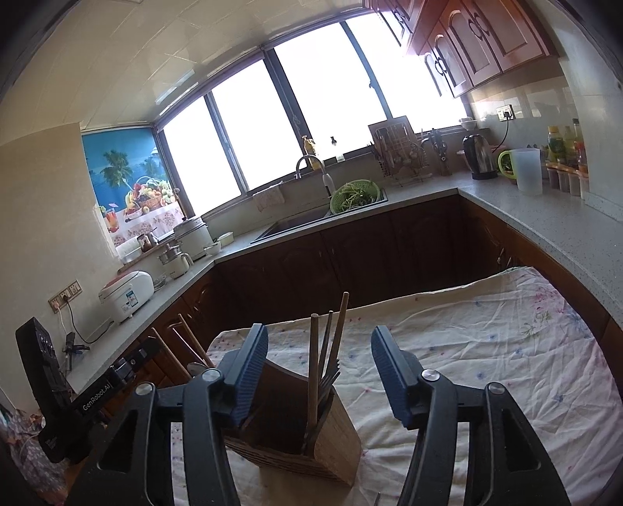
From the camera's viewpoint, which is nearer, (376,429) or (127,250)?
(376,429)

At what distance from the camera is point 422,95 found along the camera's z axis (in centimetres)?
128.7

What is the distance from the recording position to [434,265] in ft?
3.69

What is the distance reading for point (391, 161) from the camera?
126.6 centimetres

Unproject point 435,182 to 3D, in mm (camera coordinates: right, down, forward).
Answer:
(638, -455, 1124)

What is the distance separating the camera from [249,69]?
56.63 inches

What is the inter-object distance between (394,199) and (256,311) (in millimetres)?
1068

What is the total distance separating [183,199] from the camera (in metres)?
2.02

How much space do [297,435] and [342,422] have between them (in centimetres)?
4.6

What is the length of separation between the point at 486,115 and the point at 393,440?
1.82m

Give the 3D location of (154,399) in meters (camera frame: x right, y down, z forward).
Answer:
(-0.057, 0.047, 0.060)

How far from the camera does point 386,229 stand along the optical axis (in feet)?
3.62

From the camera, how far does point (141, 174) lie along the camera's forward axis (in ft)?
5.15

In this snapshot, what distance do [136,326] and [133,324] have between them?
0.06 meters

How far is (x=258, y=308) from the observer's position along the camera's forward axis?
1.49 m

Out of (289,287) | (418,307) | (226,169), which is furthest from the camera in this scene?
(226,169)

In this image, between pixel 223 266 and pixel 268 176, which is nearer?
pixel 223 266

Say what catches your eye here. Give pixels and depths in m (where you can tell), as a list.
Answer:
- cloth-covered table (487, 350): 0.277 m
- kettle (481, 158): 0.860 m
- wooden handle (314, 362)
